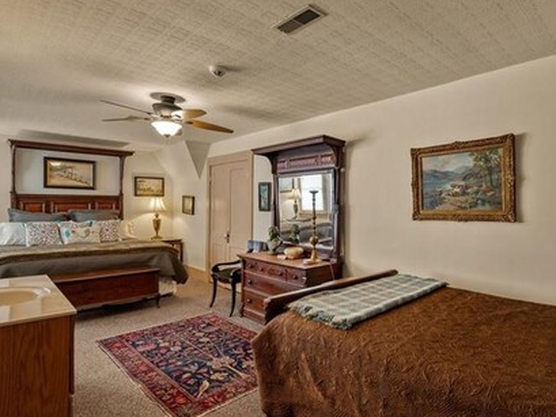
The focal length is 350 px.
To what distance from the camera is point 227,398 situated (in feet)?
8.30

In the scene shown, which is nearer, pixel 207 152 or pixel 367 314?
pixel 367 314

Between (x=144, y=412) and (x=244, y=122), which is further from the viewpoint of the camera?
(x=244, y=122)

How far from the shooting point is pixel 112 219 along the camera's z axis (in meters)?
6.38

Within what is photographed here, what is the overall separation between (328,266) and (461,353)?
2.19 metres

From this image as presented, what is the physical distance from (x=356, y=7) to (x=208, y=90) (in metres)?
1.89

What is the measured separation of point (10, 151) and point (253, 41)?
5464 millimetres

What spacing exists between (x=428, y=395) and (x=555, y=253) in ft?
5.65

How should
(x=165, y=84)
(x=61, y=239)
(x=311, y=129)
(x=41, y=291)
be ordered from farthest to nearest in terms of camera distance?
(x=61, y=239), (x=311, y=129), (x=165, y=84), (x=41, y=291)

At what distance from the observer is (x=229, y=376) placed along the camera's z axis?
2.83 m

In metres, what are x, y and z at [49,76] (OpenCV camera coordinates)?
(-1.90, -1.13, 3.33)

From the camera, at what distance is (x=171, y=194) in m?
7.61

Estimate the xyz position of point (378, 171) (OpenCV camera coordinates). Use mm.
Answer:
(1054, -380, 3436)

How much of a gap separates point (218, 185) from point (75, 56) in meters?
3.41

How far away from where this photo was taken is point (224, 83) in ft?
10.6

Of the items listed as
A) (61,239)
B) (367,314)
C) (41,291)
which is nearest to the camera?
(367,314)

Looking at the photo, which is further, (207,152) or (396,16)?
(207,152)

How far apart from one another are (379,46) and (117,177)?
589cm

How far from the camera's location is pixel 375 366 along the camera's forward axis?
150 centimetres

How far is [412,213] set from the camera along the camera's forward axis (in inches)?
122

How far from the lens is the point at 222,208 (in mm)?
5987

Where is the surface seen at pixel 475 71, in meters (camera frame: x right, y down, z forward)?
(1.59, -1.11, 2.56)

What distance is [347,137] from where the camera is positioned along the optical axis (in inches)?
149
